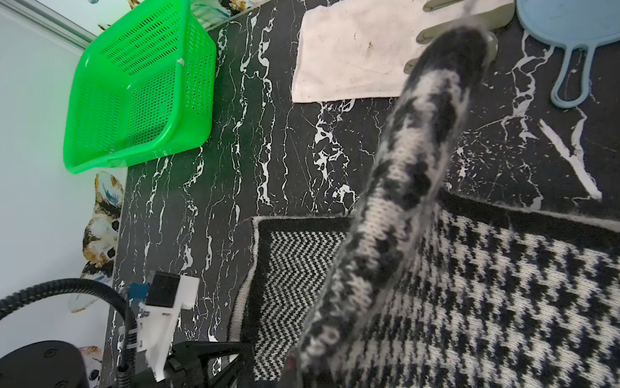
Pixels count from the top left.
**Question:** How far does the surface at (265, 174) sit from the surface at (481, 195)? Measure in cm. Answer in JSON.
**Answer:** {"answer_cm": 28.6}

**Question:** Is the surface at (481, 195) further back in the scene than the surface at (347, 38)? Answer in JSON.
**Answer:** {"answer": false}

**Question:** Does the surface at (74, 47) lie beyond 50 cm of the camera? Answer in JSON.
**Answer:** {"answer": true}

